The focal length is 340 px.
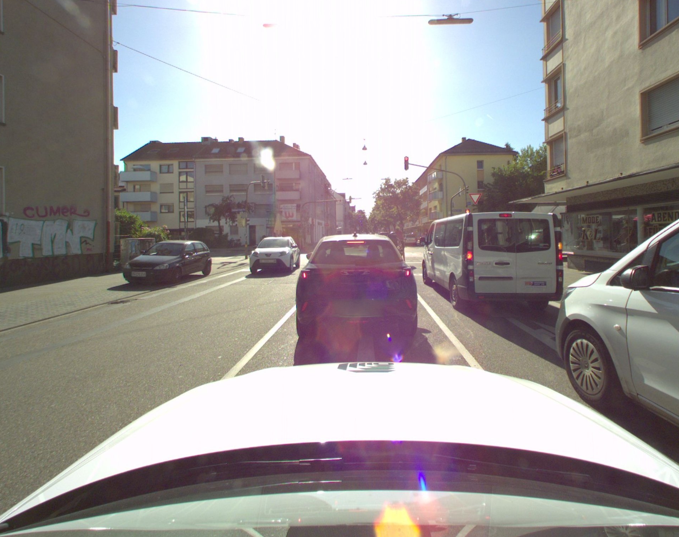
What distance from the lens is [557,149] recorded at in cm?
1401

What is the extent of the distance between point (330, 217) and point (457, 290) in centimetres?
6752

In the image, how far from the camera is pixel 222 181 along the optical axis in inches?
1876

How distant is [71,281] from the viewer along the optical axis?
12826 mm

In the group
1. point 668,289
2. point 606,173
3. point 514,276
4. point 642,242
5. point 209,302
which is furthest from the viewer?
point 606,173

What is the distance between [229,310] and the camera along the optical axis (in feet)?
24.2

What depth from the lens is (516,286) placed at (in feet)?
20.3

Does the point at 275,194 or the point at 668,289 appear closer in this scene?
the point at 668,289

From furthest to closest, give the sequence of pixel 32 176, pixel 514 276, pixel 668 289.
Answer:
pixel 32 176 > pixel 514 276 > pixel 668 289

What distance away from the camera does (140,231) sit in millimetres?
19017

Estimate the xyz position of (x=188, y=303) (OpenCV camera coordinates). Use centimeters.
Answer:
(-356, 77, 858)

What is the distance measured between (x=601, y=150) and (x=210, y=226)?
4627 centimetres

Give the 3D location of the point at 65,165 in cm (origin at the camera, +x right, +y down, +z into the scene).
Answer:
(-1001, -379, 1296)

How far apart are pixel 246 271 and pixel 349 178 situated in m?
33.0

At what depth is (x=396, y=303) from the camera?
478 cm

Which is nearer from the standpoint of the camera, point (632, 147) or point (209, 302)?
point (209, 302)

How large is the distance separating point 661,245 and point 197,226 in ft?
169

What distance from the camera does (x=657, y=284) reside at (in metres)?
2.38

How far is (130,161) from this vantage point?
4859 centimetres

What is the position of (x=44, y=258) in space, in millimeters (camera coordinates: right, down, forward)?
(-10011, -393, 12436)

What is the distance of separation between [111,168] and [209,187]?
34708 millimetres

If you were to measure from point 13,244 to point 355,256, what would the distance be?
12195mm
